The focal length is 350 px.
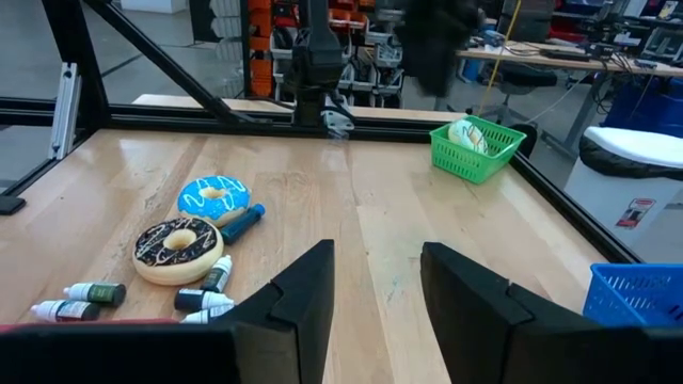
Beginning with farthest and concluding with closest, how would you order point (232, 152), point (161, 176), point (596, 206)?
1. point (596, 206)
2. point (232, 152)
3. point (161, 176)

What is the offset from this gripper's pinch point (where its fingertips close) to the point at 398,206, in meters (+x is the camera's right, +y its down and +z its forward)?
(0.066, -0.001, 0.365)

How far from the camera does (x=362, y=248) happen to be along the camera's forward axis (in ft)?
1.30

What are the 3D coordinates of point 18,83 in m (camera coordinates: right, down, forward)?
(-2.458, -0.833, 2.590)

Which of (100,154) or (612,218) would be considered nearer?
(100,154)

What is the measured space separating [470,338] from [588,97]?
3134 millimetres

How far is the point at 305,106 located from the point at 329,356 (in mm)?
442

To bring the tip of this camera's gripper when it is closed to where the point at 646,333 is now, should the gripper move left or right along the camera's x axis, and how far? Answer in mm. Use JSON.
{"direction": "right", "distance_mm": 21}

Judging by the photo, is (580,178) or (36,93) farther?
(36,93)

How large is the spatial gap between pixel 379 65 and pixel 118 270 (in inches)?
79.25

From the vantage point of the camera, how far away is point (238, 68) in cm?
263.2

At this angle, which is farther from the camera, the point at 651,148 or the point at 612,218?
the point at 612,218

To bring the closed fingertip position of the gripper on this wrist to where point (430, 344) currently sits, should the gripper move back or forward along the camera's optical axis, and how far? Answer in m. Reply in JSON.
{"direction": "forward", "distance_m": 0.190}

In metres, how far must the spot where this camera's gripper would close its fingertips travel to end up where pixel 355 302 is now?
0.24

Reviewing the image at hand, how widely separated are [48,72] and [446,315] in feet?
12.70

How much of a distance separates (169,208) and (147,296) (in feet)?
0.45

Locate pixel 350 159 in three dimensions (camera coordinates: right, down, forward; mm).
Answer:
(13, -57, 577)

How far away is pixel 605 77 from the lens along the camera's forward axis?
239.4 centimetres

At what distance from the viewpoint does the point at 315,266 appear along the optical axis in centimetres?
8.4

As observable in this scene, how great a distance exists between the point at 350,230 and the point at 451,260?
33.4cm

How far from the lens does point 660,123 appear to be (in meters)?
2.35

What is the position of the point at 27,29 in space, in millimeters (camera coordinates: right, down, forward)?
(-3459, -1800, 3749)

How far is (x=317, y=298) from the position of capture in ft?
0.24

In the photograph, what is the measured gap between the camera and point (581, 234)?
457 mm

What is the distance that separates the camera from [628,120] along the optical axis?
95.20 inches

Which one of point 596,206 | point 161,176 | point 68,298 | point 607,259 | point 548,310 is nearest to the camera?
point 548,310

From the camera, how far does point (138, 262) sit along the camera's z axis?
316 mm
